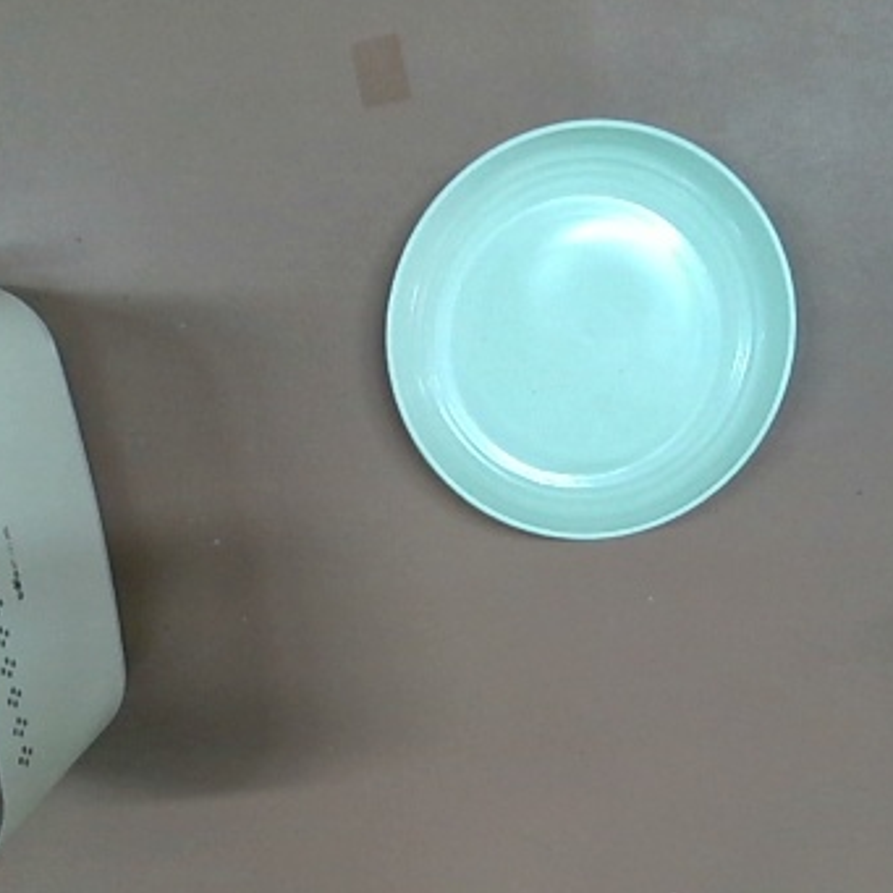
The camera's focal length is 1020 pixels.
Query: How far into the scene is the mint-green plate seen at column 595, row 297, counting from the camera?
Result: approximately 50.3 centimeters
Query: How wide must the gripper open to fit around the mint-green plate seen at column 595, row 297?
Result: approximately 19.8 centimeters
